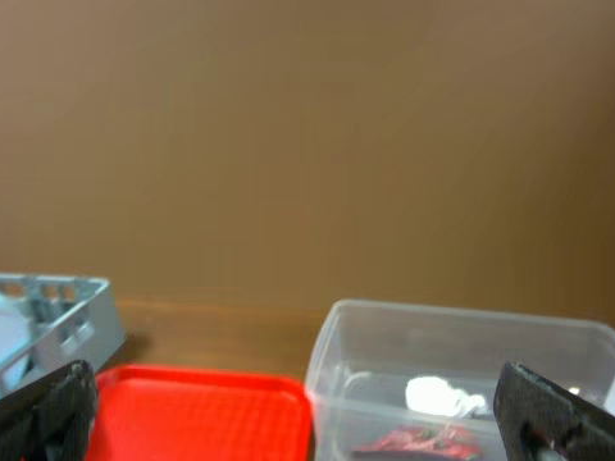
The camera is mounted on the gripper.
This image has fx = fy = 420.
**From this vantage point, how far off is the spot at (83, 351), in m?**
0.55 m

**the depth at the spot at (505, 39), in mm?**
528 mm

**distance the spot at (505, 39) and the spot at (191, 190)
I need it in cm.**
49 cm

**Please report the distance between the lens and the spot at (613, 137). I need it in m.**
0.55 m

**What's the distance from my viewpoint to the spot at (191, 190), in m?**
0.67 m

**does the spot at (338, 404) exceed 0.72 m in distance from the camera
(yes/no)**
no

